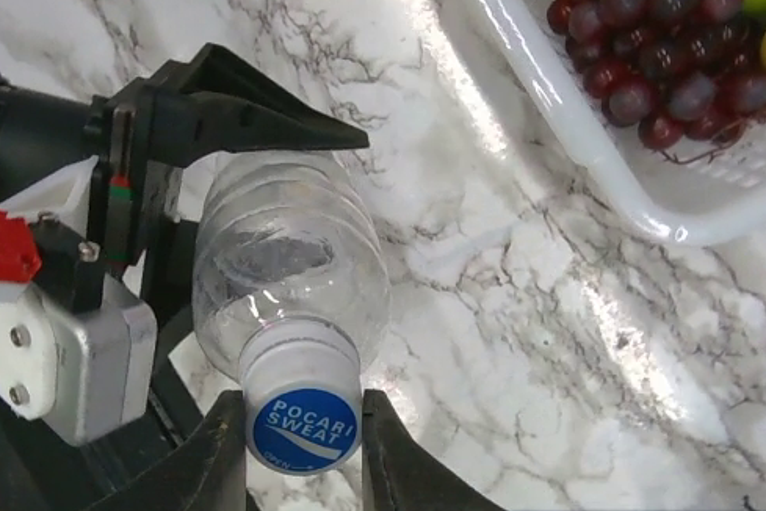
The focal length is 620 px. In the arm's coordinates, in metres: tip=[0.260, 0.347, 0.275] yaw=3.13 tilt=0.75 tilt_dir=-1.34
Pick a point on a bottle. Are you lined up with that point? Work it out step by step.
Bottle: pixel (290, 293)
Spot straight below the gripper: (309, 402)
Gap right in the picture ≈ -0.011 m
Gap up in the picture ≈ 0.024 m
Picture right, in the arm's axes = (cos(yaw), sin(yaw)) = (cos(3.13), sin(3.13)) = (-1.000, 0.012)
Picture up, in the arm's axes = (-sin(yaw), cos(yaw)) = (-0.012, -1.000)
Move = gap right × picture right + gap up × picture up = -0.011 × (-1.000, 0.012) + 0.024 × (-0.012, -1.000) = (0.011, -0.024) m
Goal = tip + move = (0.260, 0.347) + (0.011, -0.024) = (0.271, 0.323) m
Distance to move = √(0.011² + (-0.024)²) = 0.026 m
Lined up (within 0.02 m)? 0.026 ≥ 0.02, so no
